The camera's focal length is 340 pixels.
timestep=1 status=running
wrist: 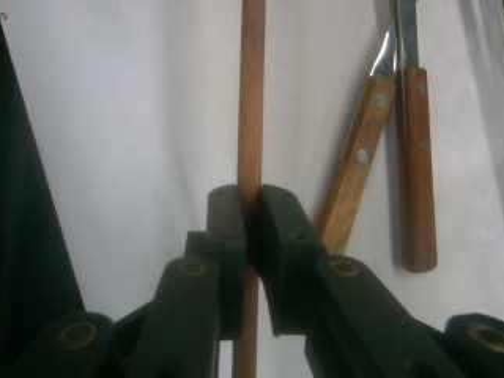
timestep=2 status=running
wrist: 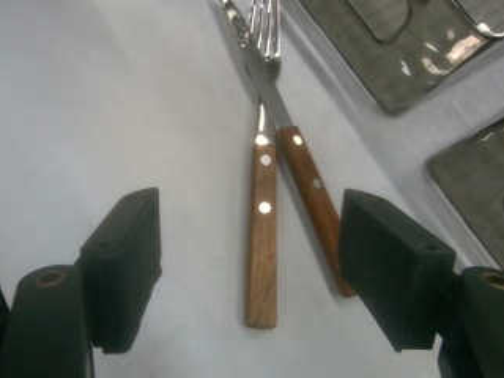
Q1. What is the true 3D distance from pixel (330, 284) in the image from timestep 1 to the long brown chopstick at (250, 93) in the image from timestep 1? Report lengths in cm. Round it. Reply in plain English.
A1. The direct distance between pixel (330, 284) in the image from timestep 1 and the long brown chopstick at (250, 93) in the image from timestep 1 works out to 5cm.

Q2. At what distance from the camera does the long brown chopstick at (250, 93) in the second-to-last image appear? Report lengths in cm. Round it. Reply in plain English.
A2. Measured from the camera, the long brown chopstick at (250, 93) in the second-to-last image is 9cm away.

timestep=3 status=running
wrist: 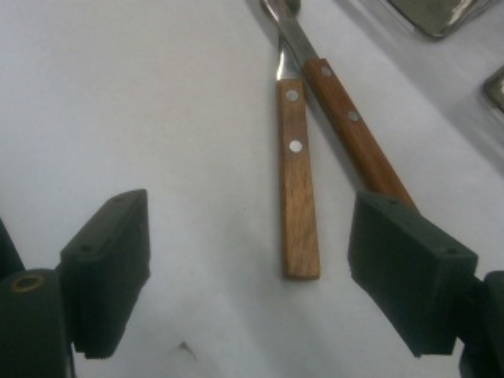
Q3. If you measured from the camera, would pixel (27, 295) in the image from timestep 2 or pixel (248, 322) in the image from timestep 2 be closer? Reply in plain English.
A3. Comparing how far pixel (27, 295) in the image from timestep 2 and pixel (248, 322) in the image from timestep 2 are from the camera, the nearer is pixel (27, 295) in the image from timestep 2.

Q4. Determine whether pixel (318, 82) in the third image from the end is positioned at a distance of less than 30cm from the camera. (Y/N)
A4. Y

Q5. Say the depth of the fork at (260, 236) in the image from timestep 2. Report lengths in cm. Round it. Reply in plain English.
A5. The camera's distance to the fork at (260, 236) in the image from timestep 2 comes out to 18cm.

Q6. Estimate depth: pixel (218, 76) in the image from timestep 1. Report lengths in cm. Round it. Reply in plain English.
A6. The range from the camera to pixel (218, 76) in the image from timestep 1 is 15cm.

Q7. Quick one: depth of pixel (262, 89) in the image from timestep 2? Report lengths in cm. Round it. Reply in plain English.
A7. From the lens, pixel (262, 89) in the image from timestep 2 is about 21cm away.

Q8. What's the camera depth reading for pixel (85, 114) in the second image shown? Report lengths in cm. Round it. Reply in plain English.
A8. By my estimate, pixel (85, 114) in the second image shown is 19cm from the camera.

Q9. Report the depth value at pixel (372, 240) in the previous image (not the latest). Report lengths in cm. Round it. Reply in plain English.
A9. The camera sees pixel (372, 240) in the previous image (not the latest) at a depth of 9cm.

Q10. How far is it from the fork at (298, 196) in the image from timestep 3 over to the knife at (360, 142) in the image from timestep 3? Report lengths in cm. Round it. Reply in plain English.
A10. The distance separating the fork at (298, 196) in the image from timestep 3 and the knife at (360, 142) in the image from timestep 3 is roughly 4cm.

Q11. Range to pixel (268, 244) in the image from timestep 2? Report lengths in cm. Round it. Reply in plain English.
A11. Relative to the camera, pixel (268, 244) in the image from timestep 2 sits at a depth of 18cm.

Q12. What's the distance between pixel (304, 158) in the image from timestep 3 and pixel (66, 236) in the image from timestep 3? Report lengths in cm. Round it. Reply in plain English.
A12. In the real scene, pixel (304, 158) in the image from timestep 3 and pixel (66, 236) in the image from timestep 3 are separated by 12cm, point to point.

